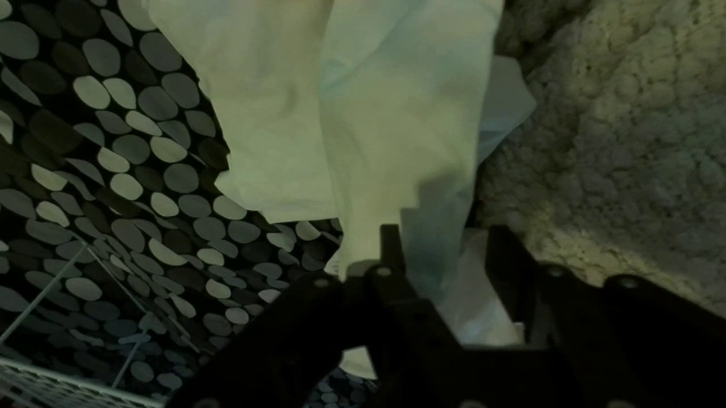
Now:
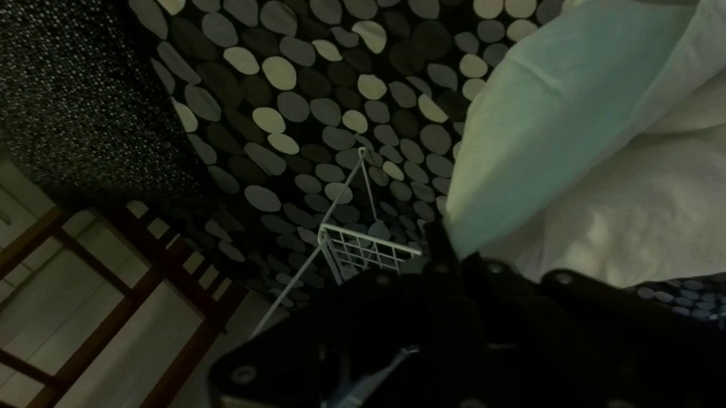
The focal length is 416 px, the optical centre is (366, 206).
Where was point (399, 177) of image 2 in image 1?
[128, 270]
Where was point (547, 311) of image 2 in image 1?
on the gripper
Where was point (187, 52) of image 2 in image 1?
out of view
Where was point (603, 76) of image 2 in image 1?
out of view
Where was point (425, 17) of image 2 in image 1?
[41, 105]
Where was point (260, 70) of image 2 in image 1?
out of view
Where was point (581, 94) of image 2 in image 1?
out of view
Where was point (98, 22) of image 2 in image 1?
out of view
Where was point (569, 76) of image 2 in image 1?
out of view
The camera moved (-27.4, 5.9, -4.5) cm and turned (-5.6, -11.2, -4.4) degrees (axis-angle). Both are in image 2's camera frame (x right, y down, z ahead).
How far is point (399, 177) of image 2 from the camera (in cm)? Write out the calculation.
Same point in image 1: (128, 270)
Lens distortion: small
Corrected for the turn = (128, 270) rotated by (5.6, 11.2, 4.4) degrees = (225, 211)
Parallax in x = 225 − 399 = -174 px
Pixels from centre = 225 − 366 = -141 px
Depth = (focal length × move right − pixels from centre × move ahead) / parallax = (416 × (-27.4) − (-141) × (-4.5)) / (-174) = (-11398.4 − 634.5) / (-174) = -12032.9 / (-174) = 69.2 cm
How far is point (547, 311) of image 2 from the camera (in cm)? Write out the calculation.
Same point in image 1: it moves with the camera, so can't triangulate
Estimated depth ≈ 9.9 cm
